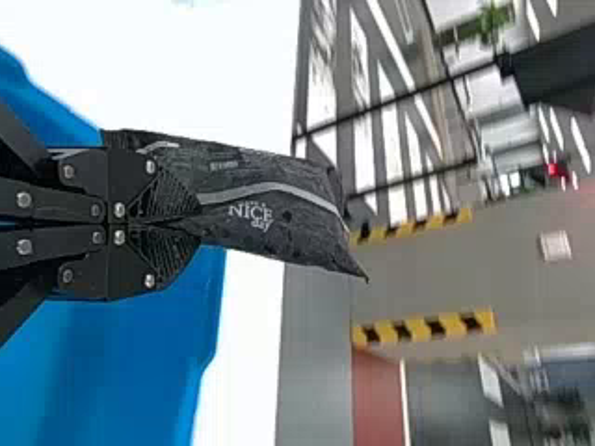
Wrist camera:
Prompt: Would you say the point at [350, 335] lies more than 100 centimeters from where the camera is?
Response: Yep.

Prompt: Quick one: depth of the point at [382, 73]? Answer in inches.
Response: 177.0 inches from the camera.

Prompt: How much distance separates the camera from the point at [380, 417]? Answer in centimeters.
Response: Maybe 249.8 centimeters.

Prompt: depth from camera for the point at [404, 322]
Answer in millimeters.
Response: Somewhere near 2221 millimeters.

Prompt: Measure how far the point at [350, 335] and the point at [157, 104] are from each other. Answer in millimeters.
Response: Around 2160 millimeters, point to point.

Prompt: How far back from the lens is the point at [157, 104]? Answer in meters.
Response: Looks like 0.398 meters.

